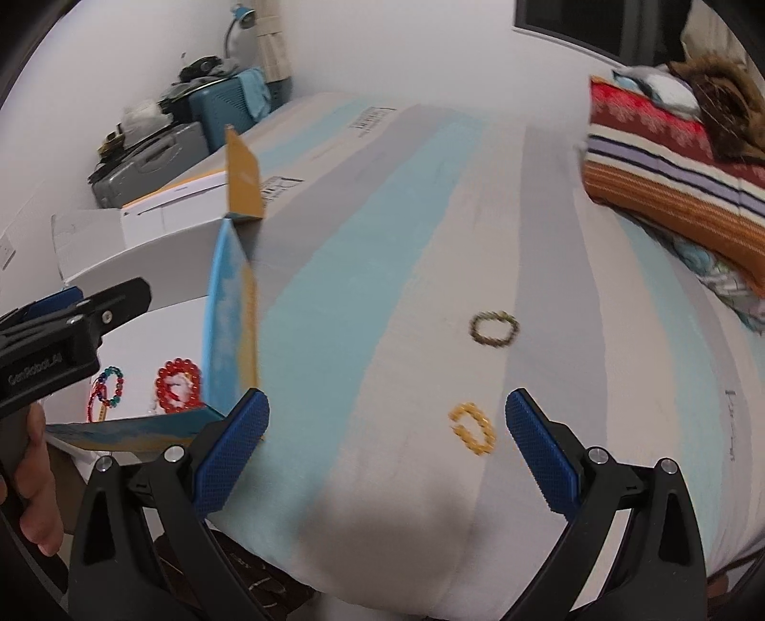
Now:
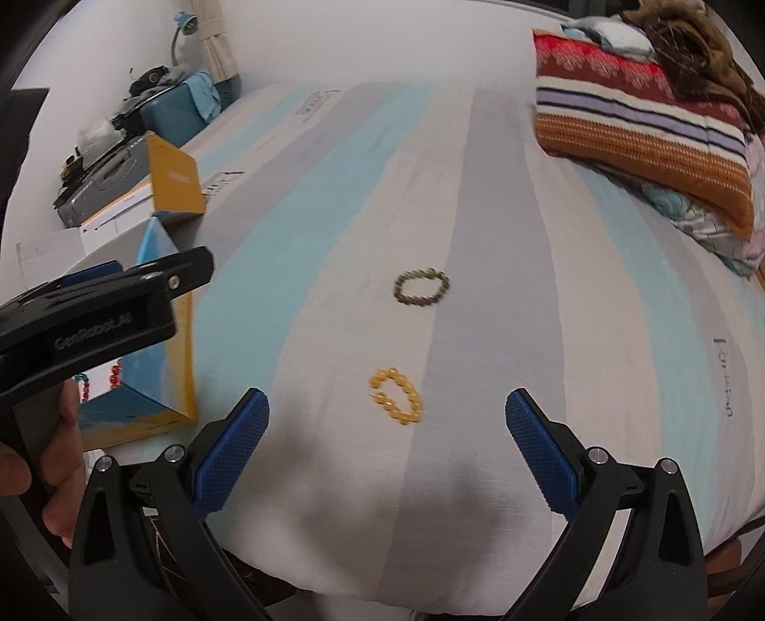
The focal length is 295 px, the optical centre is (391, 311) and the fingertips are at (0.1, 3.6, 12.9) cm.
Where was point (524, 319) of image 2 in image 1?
[578, 366]
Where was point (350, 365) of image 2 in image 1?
[431, 398]
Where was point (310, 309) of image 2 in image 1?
[390, 340]
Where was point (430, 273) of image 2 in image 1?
[502, 316]
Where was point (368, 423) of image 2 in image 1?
[448, 453]
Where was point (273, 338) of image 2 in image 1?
[354, 364]
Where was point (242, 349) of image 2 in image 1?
[319, 372]
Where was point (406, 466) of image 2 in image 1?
[478, 492]
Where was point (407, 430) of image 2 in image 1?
[481, 460]
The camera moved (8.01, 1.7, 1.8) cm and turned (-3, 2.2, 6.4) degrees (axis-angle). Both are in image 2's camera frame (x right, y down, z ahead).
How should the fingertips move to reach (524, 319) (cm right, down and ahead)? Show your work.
Match in image 1: (578, 366)
Lens distortion: too large to triangulate
Depth ≈ 30.9 cm
Right of the camera ≈ 15.0 cm
Down from the camera ≈ 0.9 cm
Offset = (right, down, depth) - fingertips = (15.0, 0.9, 30.9) - (0.1, 3.6, 12.9) = (14.9, -2.7, 18.0) cm
Would the fingertips close on that exact spot? no
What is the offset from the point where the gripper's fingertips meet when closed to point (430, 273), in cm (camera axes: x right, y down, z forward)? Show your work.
Match in image 1: (502, 316)
Lens distortion: too large to triangulate
Depth ≈ 34.2 cm
Right of the camera = (x - centre x) × depth / focal length = (430 - 391) × 34.2 / 295 = 4.5 cm
Down from the camera = (y - centre y) × depth / focal length = (273 - 311) × 34.2 / 295 = -4.4 cm
Offset = (right, down, depth) - fingertips = (4.5, -4.4, 34.2) - (0.1, 3.6, 12.9) = (4.4, -8.0, 21.3) cm
Would the fingertips close on that exact spot? no
